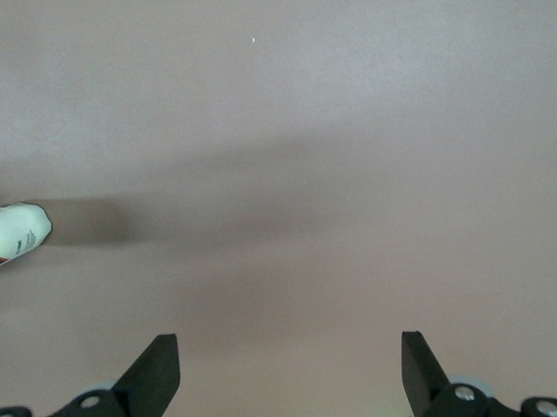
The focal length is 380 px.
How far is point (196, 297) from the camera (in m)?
0.607
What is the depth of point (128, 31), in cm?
50.8
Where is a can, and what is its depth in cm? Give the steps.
Pixel: (22, 231)
Edge pixels: (26, 204), (26, 253)
Apparent size = 253 - 204 = 49 px
Physical size ≈ 7.2 cm
Depth = focal length · physical size / apparent size = 380 · 7.2 / 49 = 55.8 cm
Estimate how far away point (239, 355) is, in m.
0.635
